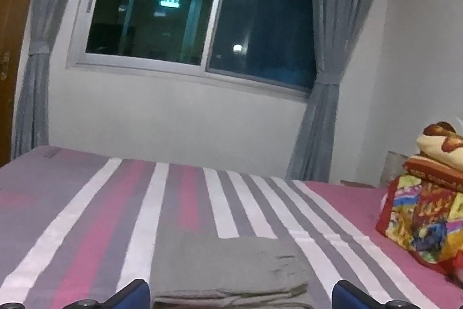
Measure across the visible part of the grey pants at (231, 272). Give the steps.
Real span ≈ 29.3 cm
Edge pixels: (151, 272), (312, 274)
Span in the image = √((312 - 151)² + (274 - 272)²) = 161 px
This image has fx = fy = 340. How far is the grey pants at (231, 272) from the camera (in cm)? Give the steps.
Depth = focal length × real span / span in the image = 340 × 29.3 / 161 = 61.9 cm
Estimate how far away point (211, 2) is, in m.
1.888
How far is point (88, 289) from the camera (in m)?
0.514
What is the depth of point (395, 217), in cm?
107.8
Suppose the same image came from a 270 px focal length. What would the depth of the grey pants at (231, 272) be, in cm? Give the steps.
Depth = focal length × real span / span in the image = 270 × 29.3 / 161 = 49.1 cm
